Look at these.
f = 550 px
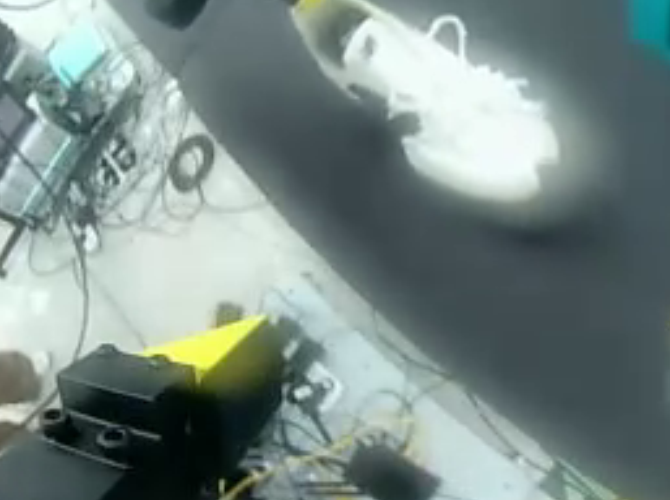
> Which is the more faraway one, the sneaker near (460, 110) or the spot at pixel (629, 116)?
spot at pixel (629, 116)
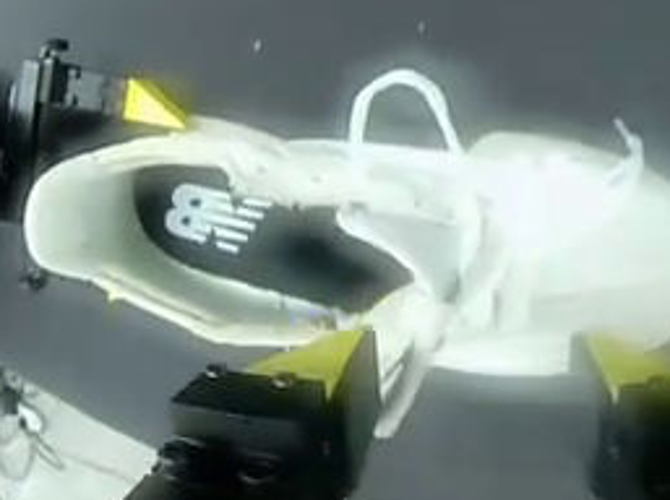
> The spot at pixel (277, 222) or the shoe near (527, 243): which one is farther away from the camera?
spot at pixel (277, 222)
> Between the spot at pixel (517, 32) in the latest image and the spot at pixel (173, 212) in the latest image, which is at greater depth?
spot at pixel (173, 212) in the latest image
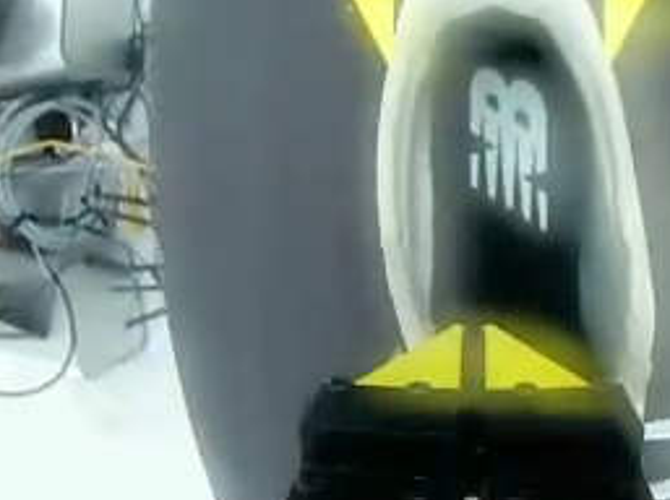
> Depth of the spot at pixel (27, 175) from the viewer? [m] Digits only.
0.932
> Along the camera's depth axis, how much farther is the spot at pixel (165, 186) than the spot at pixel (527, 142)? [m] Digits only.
0.095
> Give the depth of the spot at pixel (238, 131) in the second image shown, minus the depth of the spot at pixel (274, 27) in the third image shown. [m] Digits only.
0.044
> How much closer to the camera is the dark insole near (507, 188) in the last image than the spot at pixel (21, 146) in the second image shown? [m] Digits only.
0.084
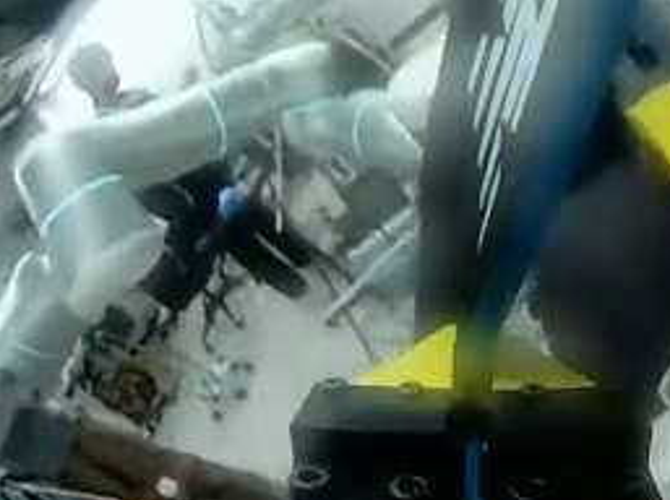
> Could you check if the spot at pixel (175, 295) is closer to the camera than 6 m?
yes
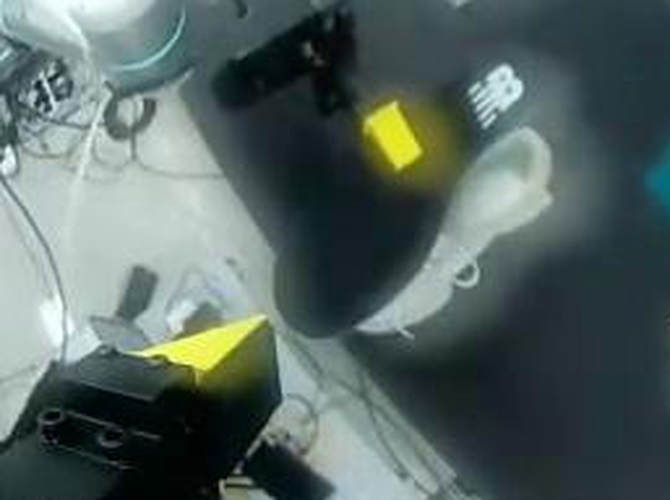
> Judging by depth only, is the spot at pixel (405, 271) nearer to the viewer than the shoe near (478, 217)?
yes
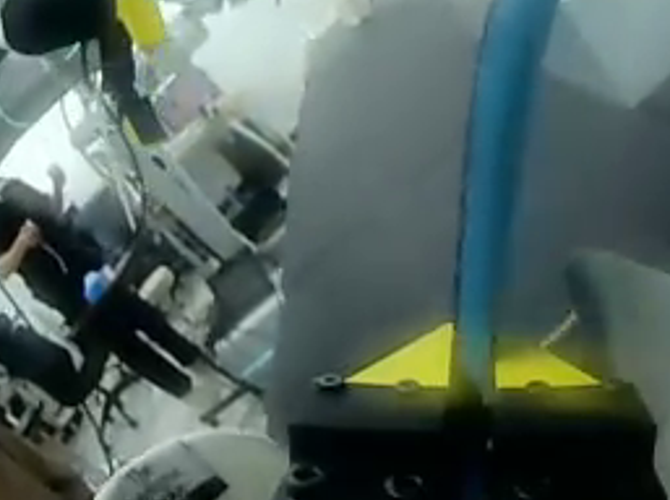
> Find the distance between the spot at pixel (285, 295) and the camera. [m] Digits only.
0.625
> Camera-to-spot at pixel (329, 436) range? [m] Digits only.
0.079
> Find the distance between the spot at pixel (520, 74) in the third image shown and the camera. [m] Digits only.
0.180
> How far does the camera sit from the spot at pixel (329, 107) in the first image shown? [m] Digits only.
0.666
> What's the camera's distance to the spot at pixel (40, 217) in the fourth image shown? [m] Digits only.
0.540
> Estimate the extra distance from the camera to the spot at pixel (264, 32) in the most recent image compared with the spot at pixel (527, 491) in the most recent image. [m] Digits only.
4.304
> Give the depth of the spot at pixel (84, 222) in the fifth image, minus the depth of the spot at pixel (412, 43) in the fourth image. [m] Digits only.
-3.146
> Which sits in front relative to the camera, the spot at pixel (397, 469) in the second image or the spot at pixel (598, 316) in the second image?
spot at pixel (598, 316) in the second image
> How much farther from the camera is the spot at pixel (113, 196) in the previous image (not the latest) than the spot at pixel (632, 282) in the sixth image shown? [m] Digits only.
1.507
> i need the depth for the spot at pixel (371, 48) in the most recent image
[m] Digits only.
1.302
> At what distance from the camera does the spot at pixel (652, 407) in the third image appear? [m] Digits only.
0.227
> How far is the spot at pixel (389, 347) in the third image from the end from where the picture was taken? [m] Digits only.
2.248
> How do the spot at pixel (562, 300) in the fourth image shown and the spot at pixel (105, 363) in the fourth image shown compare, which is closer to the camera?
spot at pixel (562, 300) in the fourth image shown
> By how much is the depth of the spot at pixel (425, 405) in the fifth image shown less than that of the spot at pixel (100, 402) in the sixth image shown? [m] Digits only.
3.284
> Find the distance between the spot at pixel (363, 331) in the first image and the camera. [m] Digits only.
1.301
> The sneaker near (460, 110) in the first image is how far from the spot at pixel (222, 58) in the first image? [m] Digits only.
0.479
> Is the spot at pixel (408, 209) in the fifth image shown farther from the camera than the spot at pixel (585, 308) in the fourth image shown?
no
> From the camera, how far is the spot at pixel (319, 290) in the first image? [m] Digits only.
1.396
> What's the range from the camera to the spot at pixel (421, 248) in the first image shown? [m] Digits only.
0.572
